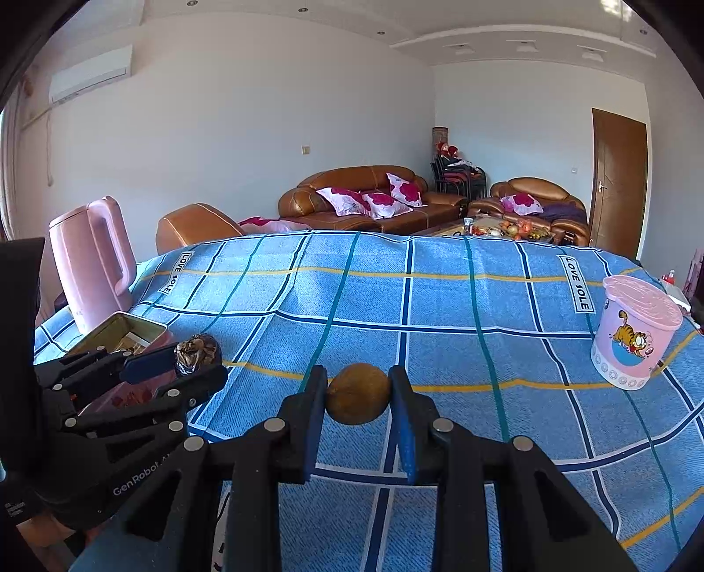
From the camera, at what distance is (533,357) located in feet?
0.696

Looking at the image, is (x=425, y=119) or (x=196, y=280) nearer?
(x=196, y=280)

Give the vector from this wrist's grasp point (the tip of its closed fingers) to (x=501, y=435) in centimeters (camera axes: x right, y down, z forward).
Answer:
(9.9, 5.4, 2.1)

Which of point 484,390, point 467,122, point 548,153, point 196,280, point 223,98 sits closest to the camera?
point 484,390

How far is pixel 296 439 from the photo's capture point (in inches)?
2.86

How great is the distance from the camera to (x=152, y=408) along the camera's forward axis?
0.092 metres

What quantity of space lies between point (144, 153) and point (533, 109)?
4.611 metres

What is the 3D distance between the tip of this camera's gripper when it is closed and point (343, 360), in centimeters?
11.2

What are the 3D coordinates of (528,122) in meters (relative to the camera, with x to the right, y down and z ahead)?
(2.466, -2.565, 2.597)

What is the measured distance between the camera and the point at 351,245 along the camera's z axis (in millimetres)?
366

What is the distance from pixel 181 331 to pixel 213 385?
0.209 m

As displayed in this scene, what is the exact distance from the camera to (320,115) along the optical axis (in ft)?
7.866

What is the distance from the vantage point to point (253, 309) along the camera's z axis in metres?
0.317

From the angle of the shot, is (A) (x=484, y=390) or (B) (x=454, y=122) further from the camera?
(B) (x=454, y=122)

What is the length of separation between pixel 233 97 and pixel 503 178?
363.4 cm

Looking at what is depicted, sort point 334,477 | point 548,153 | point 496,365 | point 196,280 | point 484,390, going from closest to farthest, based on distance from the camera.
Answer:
point 334,477
point 484,390
point 496,365
point 196,280
point 548,153

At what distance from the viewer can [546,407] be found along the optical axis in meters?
0.161

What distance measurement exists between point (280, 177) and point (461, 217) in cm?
214.3

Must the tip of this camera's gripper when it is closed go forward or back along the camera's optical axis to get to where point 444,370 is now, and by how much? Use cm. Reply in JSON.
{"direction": "forward", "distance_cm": 8.7}

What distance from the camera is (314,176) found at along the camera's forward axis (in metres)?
2.533

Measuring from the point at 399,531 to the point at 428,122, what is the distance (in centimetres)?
470.0

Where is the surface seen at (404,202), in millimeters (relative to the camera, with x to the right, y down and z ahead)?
(526, -1084, 2736)

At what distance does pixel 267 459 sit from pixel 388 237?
1.145 feet

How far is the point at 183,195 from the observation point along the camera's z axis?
181.3cm

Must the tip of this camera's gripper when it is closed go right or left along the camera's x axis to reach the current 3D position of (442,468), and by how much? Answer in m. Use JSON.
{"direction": "right", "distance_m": 0.023}

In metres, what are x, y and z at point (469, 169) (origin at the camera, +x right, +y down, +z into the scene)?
(1.604, -1.868, 3.214)

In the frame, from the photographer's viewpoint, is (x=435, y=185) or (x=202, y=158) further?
(x=435, y=185)
